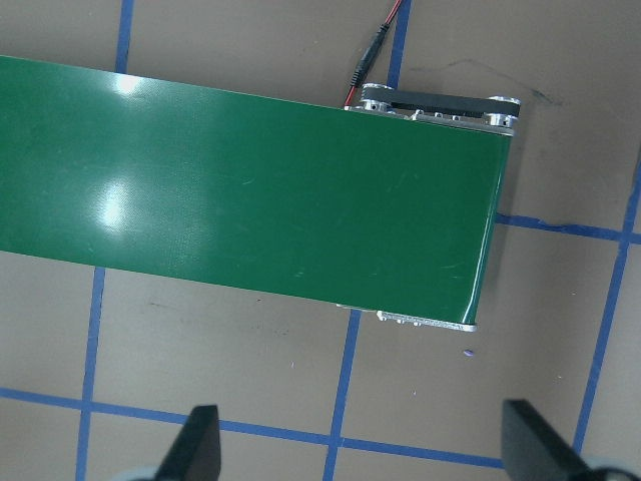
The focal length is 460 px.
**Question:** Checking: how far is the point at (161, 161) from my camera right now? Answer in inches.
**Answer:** Approx. 13.9 inches

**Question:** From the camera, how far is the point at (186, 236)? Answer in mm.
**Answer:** Approx. 360 millimeters

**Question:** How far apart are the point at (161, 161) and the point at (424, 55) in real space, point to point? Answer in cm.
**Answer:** Approx. 24.1 centimeters

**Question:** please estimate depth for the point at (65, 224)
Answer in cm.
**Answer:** Approx. 35.9 centimeters

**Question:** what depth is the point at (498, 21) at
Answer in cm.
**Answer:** Approx. 40.3 centimeters

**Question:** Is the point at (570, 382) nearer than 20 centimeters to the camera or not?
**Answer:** Nope

